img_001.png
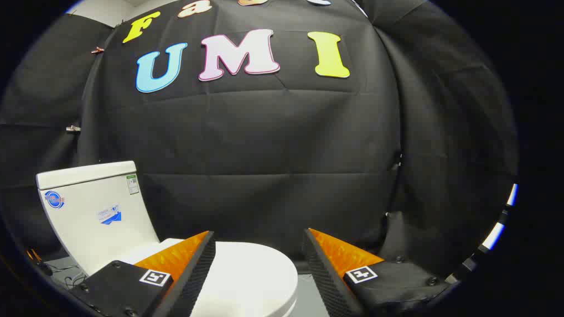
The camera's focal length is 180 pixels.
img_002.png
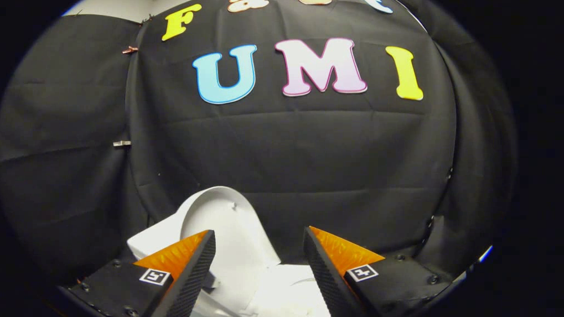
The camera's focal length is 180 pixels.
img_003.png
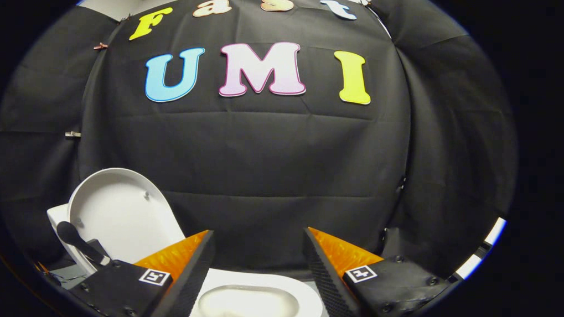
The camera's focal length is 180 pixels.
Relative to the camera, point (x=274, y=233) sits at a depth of 73 cm.
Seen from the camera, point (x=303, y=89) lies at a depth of 66 cm.
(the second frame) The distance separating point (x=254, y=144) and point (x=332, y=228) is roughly 59 cm.
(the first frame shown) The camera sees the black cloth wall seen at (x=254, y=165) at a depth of 70 cm.
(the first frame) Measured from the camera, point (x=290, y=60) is 65 cm away.
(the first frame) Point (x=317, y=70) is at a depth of 67 cm.
